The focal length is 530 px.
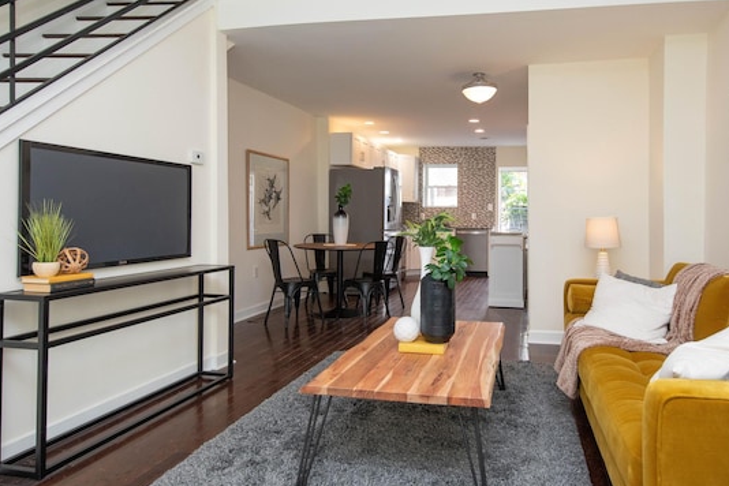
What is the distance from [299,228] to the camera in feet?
23.8

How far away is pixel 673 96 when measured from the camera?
12.6 feet

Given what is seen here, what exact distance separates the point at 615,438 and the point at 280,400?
198 centimetres

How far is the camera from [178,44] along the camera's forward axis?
11.7ft

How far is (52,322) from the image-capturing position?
8.98 ft

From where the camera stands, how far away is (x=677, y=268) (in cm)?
333

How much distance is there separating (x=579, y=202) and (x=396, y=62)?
205 cm

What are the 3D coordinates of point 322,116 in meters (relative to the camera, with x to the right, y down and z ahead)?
(-0.58, -1.79, 7.51)

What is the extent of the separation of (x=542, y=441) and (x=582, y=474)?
0.35 metres

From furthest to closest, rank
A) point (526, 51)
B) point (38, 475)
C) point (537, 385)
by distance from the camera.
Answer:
point (526, 51), point (537, 385), point (38, 475)

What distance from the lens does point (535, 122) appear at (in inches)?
183

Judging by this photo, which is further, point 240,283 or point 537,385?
point 240,283

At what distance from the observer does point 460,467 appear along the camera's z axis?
230cm

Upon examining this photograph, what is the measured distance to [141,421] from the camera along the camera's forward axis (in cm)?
294

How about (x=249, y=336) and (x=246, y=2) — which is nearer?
(x=246, y=2)

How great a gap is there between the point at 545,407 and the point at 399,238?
3.79 meters

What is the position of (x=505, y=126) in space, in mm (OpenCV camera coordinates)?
(2162, -1784, 7989)

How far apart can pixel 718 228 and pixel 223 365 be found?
365 cm

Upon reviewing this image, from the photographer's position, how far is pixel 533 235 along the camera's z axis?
15.5 feet

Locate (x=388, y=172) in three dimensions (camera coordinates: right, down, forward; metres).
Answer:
(0.36, -1.06, 7.95)

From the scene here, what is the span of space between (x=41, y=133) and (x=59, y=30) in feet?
4.28

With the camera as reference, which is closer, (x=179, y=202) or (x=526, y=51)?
(x=179, y=202)

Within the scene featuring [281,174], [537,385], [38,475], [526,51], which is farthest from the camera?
[281,174]
